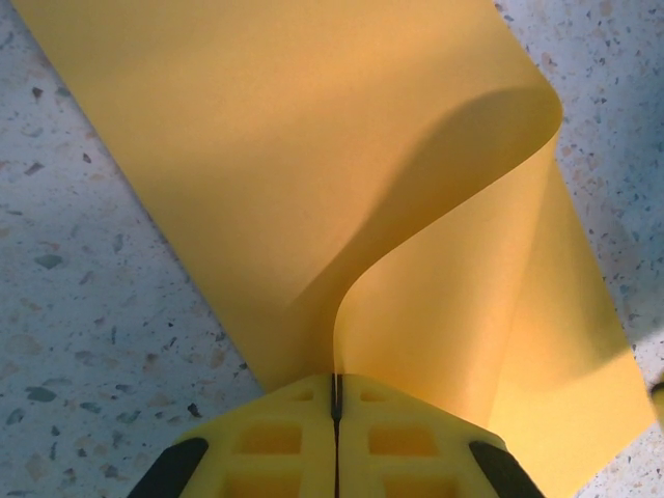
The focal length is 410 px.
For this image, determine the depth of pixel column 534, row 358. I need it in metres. 0.110 m.
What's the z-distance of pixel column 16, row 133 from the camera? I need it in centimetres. 7.5 cm.
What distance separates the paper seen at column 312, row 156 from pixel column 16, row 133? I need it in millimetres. 57 mm.
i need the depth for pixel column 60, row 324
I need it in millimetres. 79 mm.
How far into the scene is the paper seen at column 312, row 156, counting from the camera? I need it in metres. 0.089 m.
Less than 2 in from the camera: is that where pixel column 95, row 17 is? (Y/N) N.
